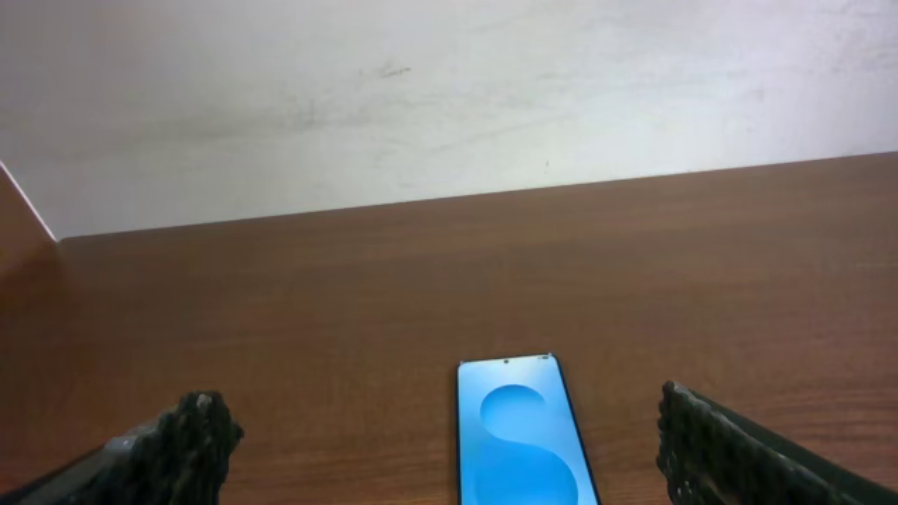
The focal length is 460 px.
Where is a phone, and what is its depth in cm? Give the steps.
Location: (522, 456)
Endpoints: (459, 432), (576, 429)
Span in the image = √((576 - 459)² + (432 - 429)²) = 117 px
True span ≈ 7.2 cm
Depth = focal length · true span / span in the image = 460 · 7.2 / 117 = 28.3 cm
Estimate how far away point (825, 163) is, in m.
0.593
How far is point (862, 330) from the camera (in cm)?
33.3
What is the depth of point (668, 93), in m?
0.561
